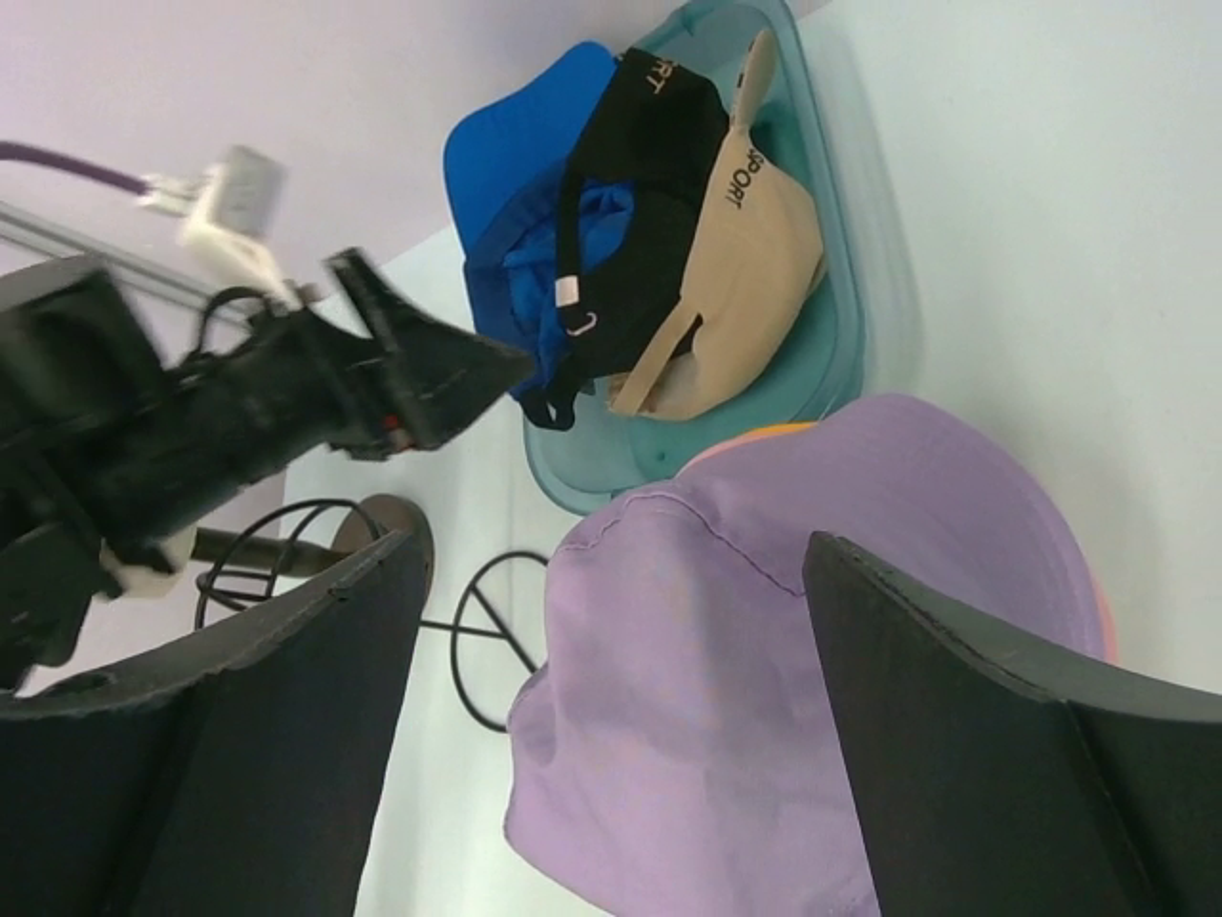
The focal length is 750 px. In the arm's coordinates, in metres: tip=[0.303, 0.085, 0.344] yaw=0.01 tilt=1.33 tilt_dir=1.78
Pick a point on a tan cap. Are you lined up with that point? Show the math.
Tan cap: at (755, 268)
Where the gripper would land, going straight down: (781, 595)
Error right in the picture ≈ -0.079 m
Error up in the picture ≈ 0.232 m
Picture right, in the arm's axes = (cos(yaw), sin(yaw)) = (cos(0.01), sin(0.01)) = (1.000, 0.010)
Picture up, in the arm's axes = (-sin(yaw), cos(yaw)) = (-0.010, 1.000)
Move = error right · picture right + error up · picture up = -0.079 · (1.000, 0.010) + 0.232 · (-0.010, 1.000) = (-0.081, 0.231) m
Goal = tip + move = (0.303, 0.085) + (-0.081, 0.231) = (0.222, 0.316) m
Length of the move = √((-0.081)² + 0.231²) = 0.245 m
Lined up (within 0.02 m)? 0.245 ≥ 0.02, so no
